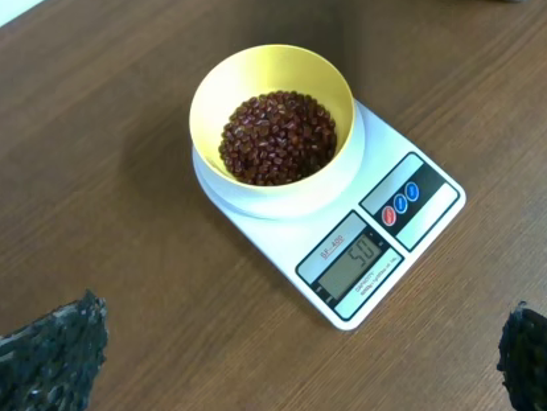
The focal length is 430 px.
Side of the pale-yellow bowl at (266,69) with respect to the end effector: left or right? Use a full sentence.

With the gripper as reference, the pale-yellow bowl at (266,69) sits to the left.

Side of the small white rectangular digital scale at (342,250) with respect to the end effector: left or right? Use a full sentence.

With the gripper as reference, the small white rectangular digital scale at (342,250) sits to the right.

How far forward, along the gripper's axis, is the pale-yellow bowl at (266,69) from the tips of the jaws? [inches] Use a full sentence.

The forward distance from the fingertips along the gripper's pointing direction to the pale-yellow bowl at (266,69) is 11.0in.

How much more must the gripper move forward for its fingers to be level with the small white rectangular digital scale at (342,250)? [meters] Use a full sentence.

Ignoring sideways offset, the small white rectangular digital scale at (342,250) is ahead of the fingertips along the gripper's pointing direction by 0.203m.

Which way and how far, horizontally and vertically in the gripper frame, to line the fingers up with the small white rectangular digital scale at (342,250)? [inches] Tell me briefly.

Move the gripper 1.0in to the right and 4.9in down.

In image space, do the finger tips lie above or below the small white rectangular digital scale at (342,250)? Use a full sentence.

In the camera image, the finger tips are below the small white rectangular digital scale at (342,250).

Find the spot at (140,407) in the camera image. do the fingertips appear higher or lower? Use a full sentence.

The fingertips are higher in the camera image.

